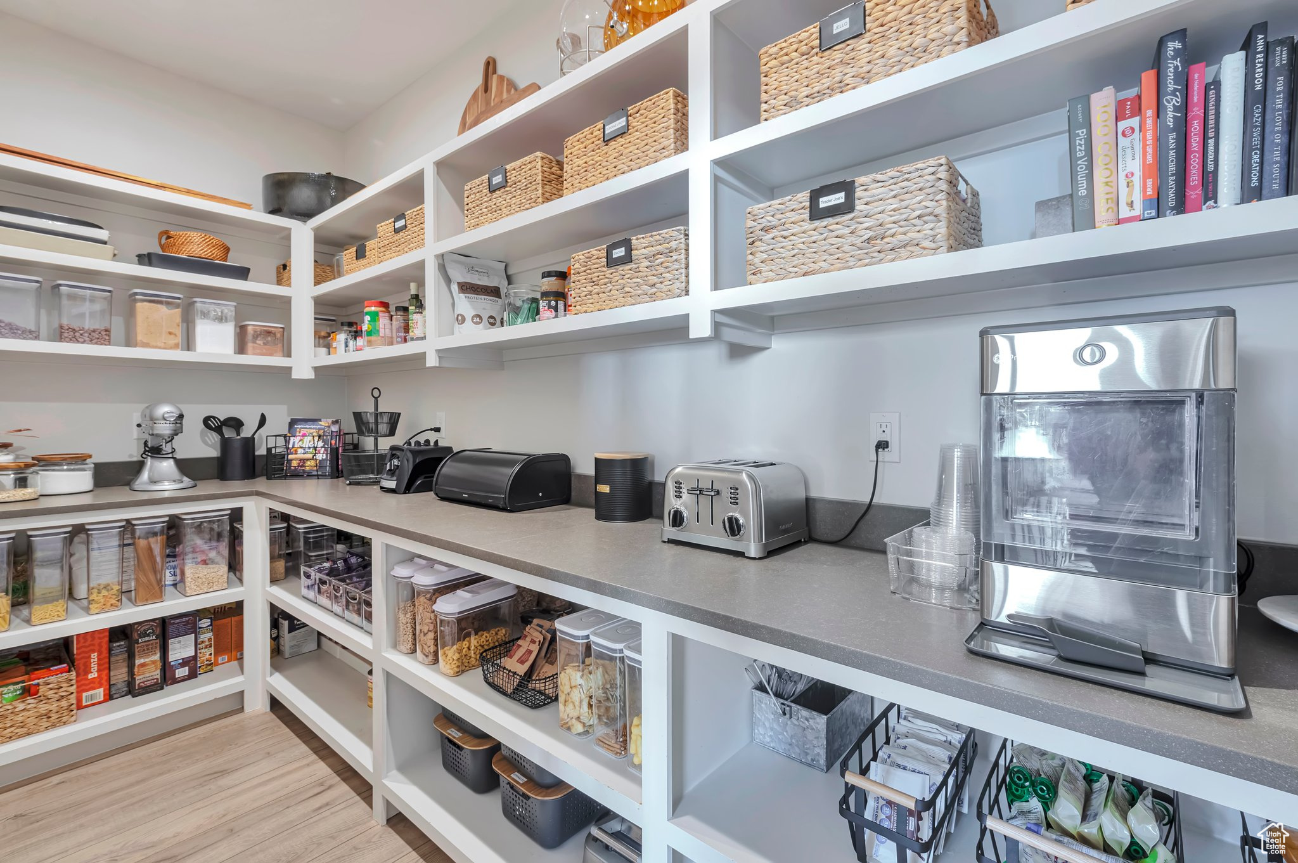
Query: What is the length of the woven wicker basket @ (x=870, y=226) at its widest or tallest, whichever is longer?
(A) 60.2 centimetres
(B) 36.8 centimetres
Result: B
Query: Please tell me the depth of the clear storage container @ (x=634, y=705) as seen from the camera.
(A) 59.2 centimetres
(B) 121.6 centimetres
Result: B
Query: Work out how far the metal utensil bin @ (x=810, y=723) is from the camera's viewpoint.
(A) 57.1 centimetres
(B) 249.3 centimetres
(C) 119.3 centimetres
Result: C
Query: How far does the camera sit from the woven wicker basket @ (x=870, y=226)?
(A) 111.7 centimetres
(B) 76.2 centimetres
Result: A
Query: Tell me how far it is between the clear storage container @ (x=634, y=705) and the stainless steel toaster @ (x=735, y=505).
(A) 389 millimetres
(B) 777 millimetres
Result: A
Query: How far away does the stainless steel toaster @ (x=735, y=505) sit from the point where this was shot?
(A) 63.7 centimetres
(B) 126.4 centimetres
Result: B
